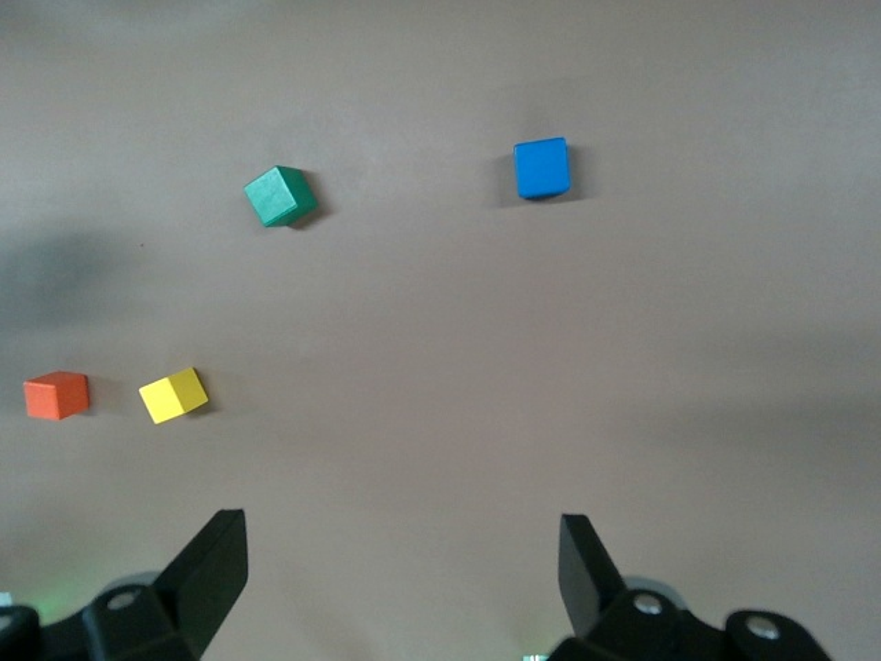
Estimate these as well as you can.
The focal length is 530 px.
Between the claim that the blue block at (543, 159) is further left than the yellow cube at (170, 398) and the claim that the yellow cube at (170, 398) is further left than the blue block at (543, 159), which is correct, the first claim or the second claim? the second claim
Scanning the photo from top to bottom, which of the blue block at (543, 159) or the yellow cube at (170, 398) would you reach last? the yellow cube
